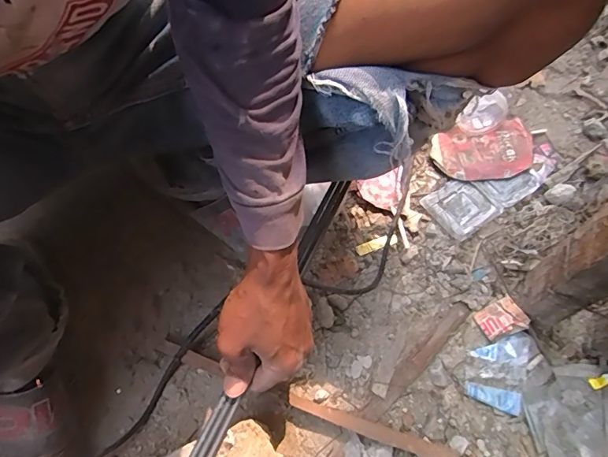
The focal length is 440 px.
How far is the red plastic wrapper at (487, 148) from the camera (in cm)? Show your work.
Edge pixels: (430, 157), (533, 141)
True size ≈ 15.0 cm
Size in the image = sqrt((533 - 430)^2 + (157 - 141)^2) = 104 px
Depth = focal length * true size / size in the image = 440 * 15.0 / 104 = 63.5 cm
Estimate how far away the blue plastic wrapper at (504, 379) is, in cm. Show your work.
Edge pixels: (524, 331), (503, 413)
True size ≈ 10.0 cm
Size in the image = sqrt((524 - 503)^2 + (413 - 331)^2) = 85 px
Depth = focal length * true size / size in the image = 440 * 10.0 / 85 = 51.8 cm
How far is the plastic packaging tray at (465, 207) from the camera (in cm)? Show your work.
Edge pixels: (441, 186), (477, 229)
True size ≈ 7.8 cm
Size in the image = sqrt((477 - 441)^2 + (229 - 186)^2) = 56 px
Depth = focal length * true size / size in the image = 440 * 7.8 / 56 = 61.3 cm
